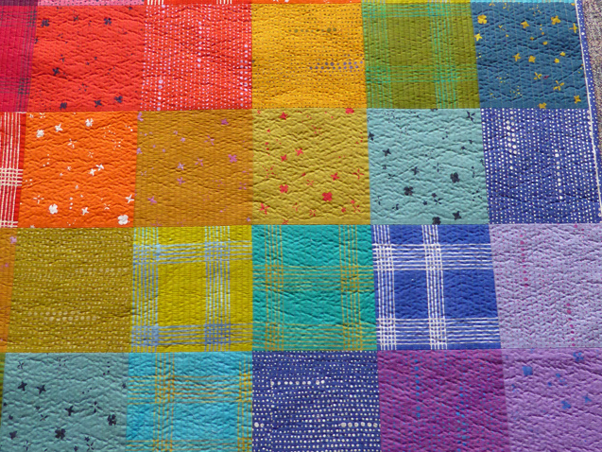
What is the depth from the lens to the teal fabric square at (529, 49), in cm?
130.0
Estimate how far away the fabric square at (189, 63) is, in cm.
148.7
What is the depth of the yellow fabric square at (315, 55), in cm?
148.6
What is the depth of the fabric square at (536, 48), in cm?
130.0
